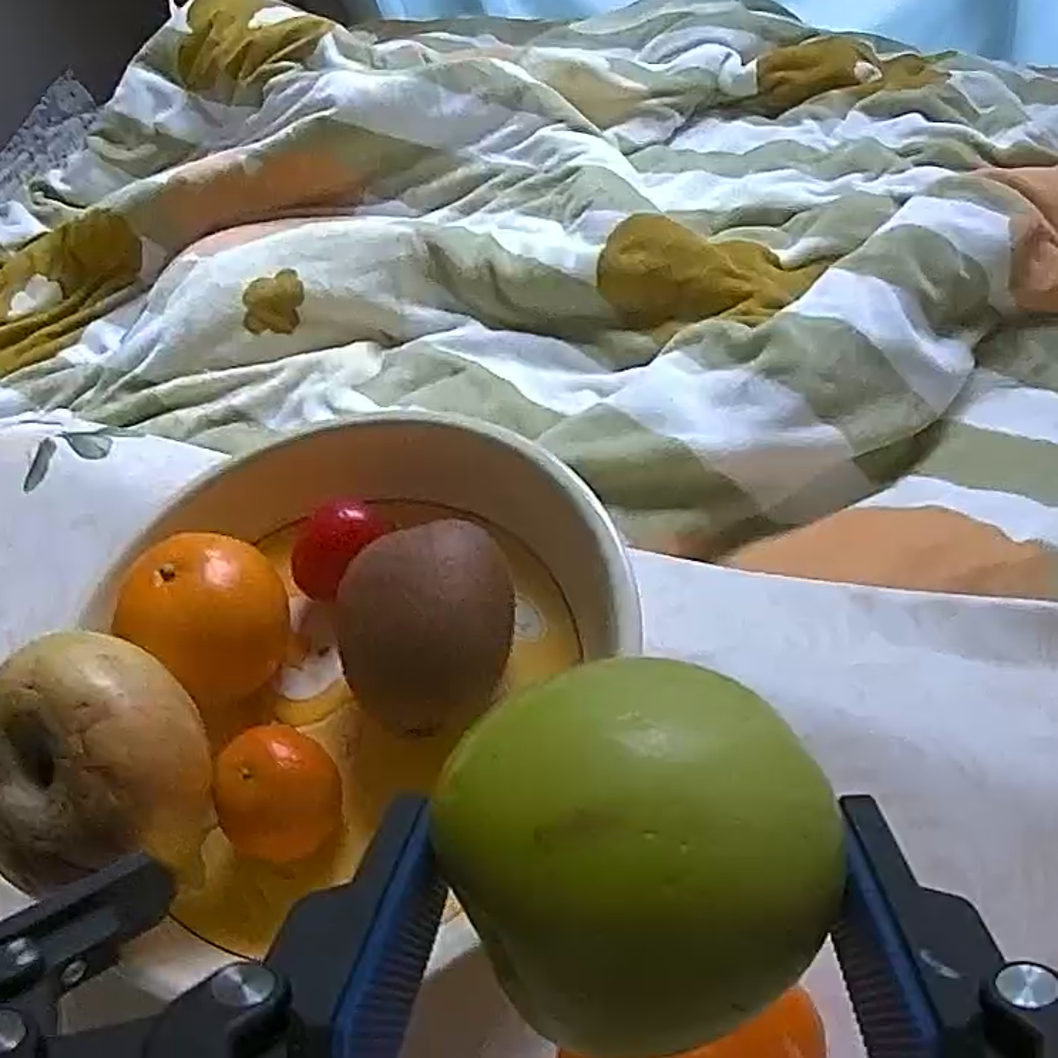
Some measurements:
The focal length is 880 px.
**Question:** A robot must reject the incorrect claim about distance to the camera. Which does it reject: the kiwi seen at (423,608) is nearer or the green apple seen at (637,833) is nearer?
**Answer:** the kiwi is nearer

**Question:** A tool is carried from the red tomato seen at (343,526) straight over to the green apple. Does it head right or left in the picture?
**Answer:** right

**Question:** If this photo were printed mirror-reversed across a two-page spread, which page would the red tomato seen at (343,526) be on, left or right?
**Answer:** right

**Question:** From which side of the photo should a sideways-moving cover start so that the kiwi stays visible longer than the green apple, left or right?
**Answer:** right

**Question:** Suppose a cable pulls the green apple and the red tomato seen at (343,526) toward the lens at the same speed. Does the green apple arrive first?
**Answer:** yes

